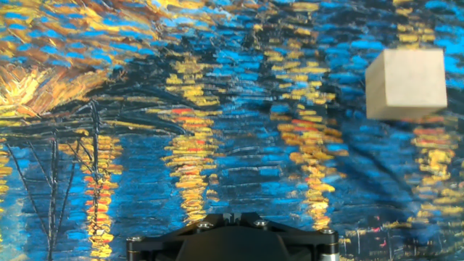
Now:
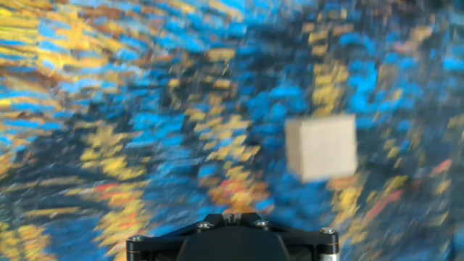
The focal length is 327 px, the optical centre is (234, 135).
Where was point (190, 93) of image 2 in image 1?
[271, 37]
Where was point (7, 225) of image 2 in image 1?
[88, 133]
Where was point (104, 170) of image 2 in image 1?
[184, 96]
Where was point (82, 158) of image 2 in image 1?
[167, 82]
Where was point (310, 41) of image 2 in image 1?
[395, 2]
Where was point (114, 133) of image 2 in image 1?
[197, 63]
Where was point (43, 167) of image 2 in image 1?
[131, 85]
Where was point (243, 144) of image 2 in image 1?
[318, 90]
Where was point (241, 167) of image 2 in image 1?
[313, 112]
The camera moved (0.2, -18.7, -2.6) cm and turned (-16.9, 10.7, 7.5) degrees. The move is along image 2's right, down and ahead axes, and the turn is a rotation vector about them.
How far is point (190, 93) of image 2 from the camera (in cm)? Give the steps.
Same point in image 1: (271, 37)
Lens distortion: small
Without the rotation = (271, 37) rotated by (16.9, -10.7, -7.5) degrees = (188, -83)
Parallax in y = -83 - 93 = -176 px
Pixels from centre = -83 - 135 = -218 px
Depth = (focal length × move down - pixels from centre × move ahead) / parallax = (327 × (-18.7) - (-218) × (-2.6)) / (-176) = (-6114.9 - 566.8) / (-176) = -6681.7 / (-176) = 38.0 cm
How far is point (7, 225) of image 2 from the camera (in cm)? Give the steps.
Same point in image 1: (88, 133)
Lens distortion: small
Without the rotation = (88, 133) rotated by (16.9, -10.7, -7.5) degrees = (-7, 55)
Parallax in y = 55 - 225 = -170 px
Pixels from centre = 55 - 135 = -80 px
Depth = (focal length × move down - pixels from centre × move ahead) / parallax = (327 × (-18.7) - (-80) × (-2.6)) / (-170) = (-6114.9 - 208) / (-170) = -6322.9 / (-170) = 37.2 cm
